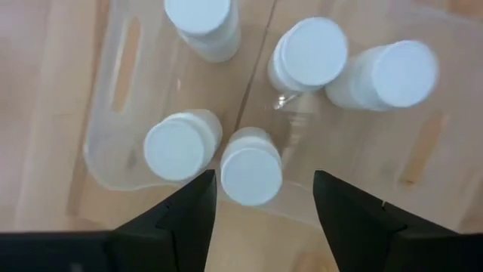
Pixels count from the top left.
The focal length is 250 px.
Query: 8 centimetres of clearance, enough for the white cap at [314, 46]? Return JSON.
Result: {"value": true}
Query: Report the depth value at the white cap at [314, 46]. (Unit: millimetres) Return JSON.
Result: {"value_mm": 143}
